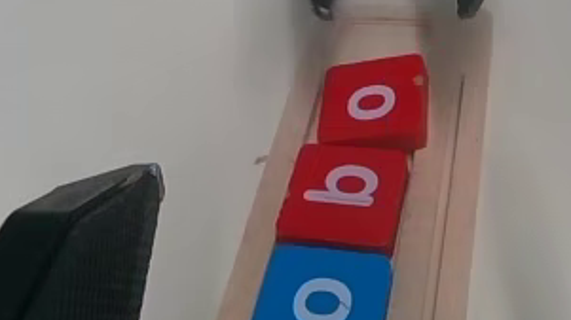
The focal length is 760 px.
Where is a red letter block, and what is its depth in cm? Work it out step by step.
Location: (374, 99)
Edge pixels: (323, 103), (425, 103)
Span in pixels = 425 - 323 = 102 px
Actual span ≈ 3.0 cm
Depth = focal length · actual span / span in pixels = 760 · 3.0 / 102 = 22.4 cm
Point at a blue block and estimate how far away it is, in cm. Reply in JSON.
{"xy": [323, 298], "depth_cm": 17.7}
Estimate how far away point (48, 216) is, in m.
0.079
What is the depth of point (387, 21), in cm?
25.4
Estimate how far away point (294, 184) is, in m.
0.200
